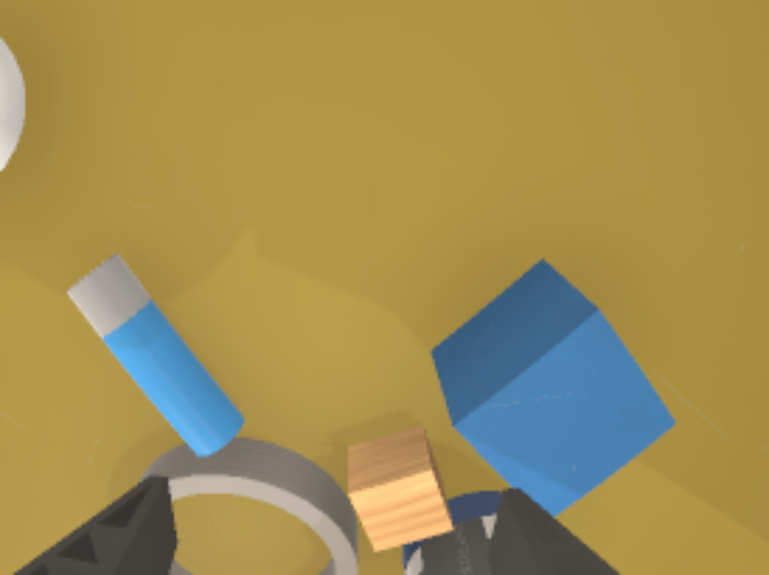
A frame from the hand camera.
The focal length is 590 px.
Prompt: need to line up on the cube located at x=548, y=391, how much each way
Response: 2.2 inches right / 0.3 inches up.

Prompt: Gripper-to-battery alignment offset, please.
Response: 2.2 inches left / 0.0 inches up.

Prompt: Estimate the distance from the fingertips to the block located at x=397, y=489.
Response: Roughly 2.9 inches.

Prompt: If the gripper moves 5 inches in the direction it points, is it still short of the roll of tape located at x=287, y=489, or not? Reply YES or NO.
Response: NO.

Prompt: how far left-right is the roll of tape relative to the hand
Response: 0.7 inches left.

